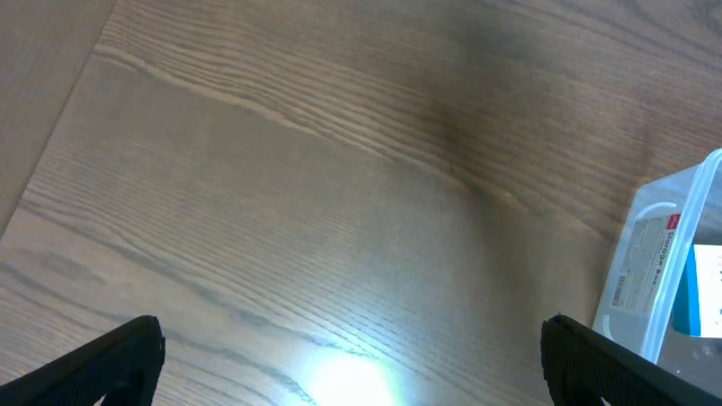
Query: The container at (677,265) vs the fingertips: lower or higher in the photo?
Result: higher
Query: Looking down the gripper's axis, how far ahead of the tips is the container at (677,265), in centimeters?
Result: approximately 14.5 cm
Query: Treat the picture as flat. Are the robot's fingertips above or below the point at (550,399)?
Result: above
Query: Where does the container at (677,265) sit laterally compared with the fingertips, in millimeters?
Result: right by 227 mm
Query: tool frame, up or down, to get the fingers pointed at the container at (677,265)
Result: down
